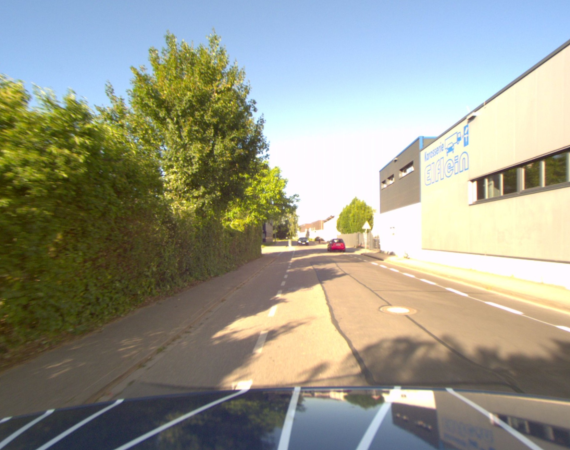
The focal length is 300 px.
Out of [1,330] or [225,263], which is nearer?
[1,330]

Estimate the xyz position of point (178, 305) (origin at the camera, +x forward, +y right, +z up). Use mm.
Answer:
(7590, -2699, -2074)

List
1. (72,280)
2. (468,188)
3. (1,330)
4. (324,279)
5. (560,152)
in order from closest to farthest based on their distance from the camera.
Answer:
(1,330), (72,280), (560,152), (324,279), (468,188)

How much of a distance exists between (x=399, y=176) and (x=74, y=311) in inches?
911

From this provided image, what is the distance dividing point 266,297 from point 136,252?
3695 millimetres

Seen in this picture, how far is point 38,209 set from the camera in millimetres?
4383

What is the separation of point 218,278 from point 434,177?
536 inches

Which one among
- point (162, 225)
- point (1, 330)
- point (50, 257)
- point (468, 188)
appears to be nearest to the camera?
point (1, 330)

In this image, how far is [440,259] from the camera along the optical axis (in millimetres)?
16406

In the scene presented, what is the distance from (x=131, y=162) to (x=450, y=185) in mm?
15173

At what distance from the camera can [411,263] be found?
1979cm

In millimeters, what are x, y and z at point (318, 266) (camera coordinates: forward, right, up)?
(17804, 2077, -2563)

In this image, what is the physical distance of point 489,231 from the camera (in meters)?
12.1

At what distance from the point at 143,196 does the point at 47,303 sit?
293 centimetres

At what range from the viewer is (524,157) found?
1016cm

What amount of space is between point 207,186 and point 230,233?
7.01 m

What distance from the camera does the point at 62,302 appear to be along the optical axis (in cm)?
483

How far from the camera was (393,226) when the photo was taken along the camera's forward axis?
25.2 meters

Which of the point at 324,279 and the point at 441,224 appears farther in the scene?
the point at 441,224

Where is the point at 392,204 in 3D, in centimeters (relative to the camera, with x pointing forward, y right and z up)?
(2528, 940, 172)

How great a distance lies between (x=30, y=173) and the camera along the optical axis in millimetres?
4237

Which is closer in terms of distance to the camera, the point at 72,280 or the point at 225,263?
the point at 72,280

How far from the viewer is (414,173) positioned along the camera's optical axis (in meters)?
21.4
